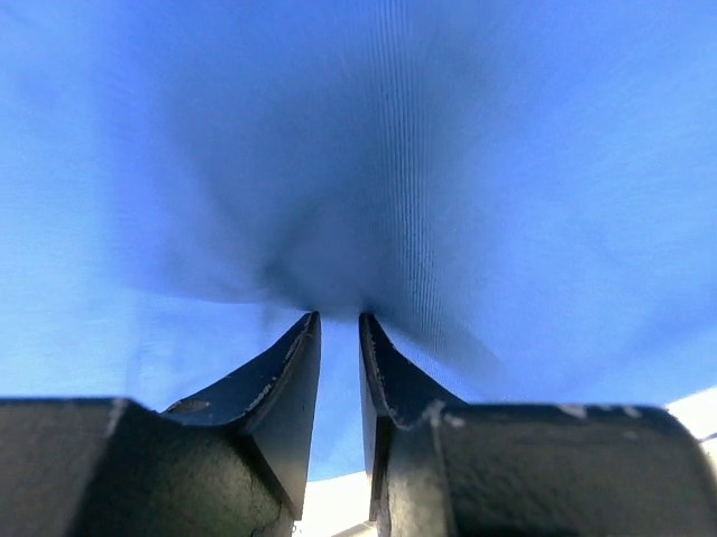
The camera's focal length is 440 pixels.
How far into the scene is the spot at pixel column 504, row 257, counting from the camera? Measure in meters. 0.15
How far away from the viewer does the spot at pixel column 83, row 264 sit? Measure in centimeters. 15
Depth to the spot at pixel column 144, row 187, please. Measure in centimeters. 13
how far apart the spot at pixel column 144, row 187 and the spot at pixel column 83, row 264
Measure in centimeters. 4
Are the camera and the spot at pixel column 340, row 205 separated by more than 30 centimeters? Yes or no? no
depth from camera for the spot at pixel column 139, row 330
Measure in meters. 0.16
